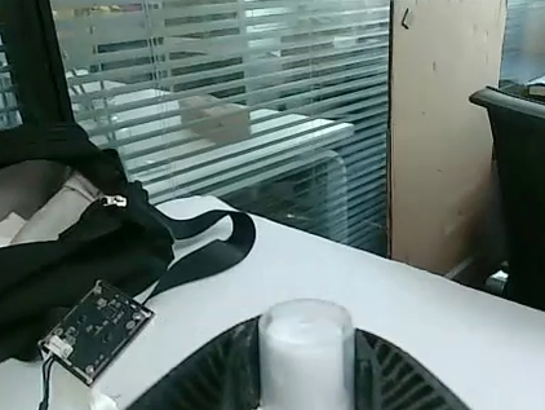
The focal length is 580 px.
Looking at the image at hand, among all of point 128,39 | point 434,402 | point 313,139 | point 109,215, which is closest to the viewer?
point 434,402

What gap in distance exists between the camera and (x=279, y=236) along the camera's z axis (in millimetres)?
745

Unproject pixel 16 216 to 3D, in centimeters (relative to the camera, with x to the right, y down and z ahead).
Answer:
(-24.7, 1.2, 59.3)

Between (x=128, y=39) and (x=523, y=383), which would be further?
(x=128, y=39)

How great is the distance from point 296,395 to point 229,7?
40.20 inches

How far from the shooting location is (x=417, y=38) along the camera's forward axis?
115.7 cm

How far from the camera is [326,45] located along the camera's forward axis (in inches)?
48.69

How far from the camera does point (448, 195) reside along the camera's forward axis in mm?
1394

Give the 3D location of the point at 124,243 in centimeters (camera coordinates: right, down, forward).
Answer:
(-15.9, 4.3, 64.7)

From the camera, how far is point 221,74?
108.2 cm

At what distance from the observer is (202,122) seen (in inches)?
42.48

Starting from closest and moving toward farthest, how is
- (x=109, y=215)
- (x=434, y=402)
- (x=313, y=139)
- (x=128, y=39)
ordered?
1. (x=434, y=402)
2. (x=109, y=215)
3. (x=128, y=39)
4. (x=313, y=139)

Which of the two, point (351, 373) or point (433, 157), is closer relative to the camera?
point (351, 373)

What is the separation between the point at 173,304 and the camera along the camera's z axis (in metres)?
0.613

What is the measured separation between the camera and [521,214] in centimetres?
66.4

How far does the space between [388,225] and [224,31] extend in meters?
0.535

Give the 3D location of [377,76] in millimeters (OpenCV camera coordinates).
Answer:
(243, -295, 1350)

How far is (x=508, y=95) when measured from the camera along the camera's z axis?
0.586 meters

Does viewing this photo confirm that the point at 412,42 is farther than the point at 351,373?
Yes

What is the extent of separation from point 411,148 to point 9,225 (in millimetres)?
870

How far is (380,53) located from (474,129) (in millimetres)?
296

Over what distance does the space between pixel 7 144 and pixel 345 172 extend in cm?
87.4

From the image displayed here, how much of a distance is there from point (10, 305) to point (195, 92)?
593mm
